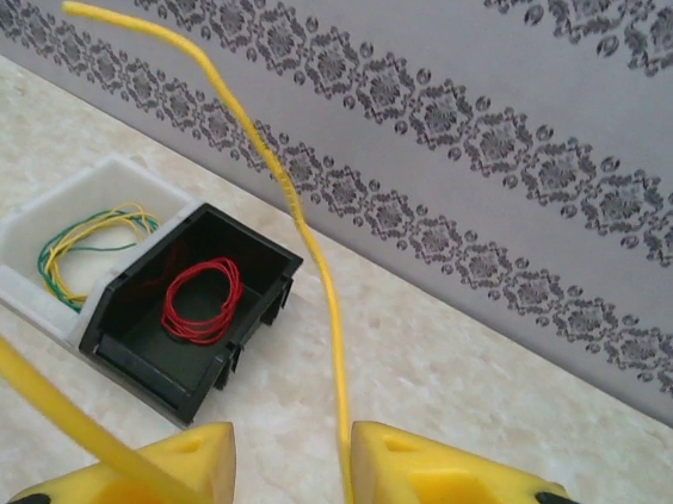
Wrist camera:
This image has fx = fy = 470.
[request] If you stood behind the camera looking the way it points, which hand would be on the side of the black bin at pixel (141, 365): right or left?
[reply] left
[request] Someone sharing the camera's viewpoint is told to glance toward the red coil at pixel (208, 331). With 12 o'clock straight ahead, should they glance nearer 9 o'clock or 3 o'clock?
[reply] 9 o'clock
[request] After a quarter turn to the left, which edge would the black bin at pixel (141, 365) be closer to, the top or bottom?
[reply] bottom
